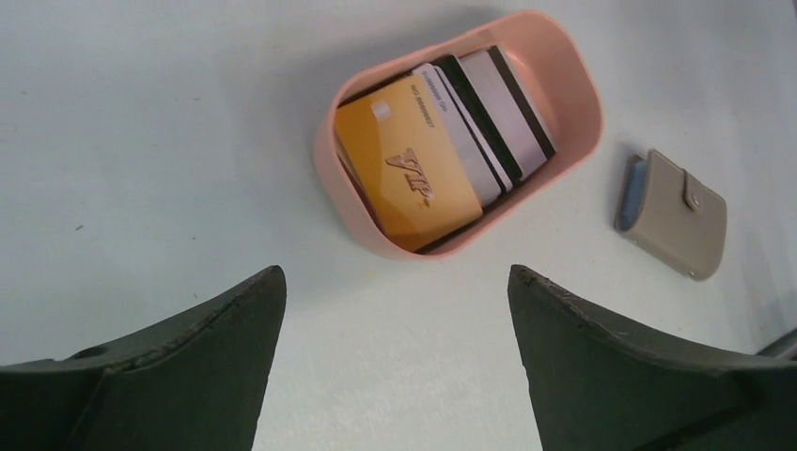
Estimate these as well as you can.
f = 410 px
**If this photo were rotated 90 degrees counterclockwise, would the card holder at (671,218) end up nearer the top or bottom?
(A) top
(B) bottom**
(A)

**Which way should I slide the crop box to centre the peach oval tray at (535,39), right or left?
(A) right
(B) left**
(A)

